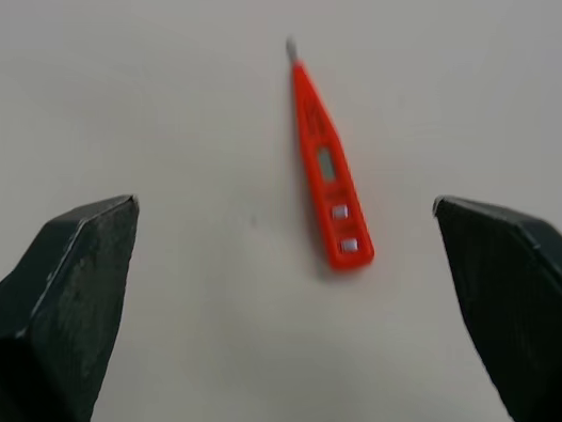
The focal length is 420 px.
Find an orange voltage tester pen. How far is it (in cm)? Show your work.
Position in the image: (349, 248)
Opposite edges: (302, 160), (341, 148)
Span in the image = √((341 - 302)² + (160 - 148)²) = 41 px
Actual span ≈ 1.6 cm
Distance = focal length · actual span / span in the image = 420 · 1.6 / 41 = 16.4 cm
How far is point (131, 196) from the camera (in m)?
0.093
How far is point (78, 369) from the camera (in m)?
0.065
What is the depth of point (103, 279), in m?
0.075
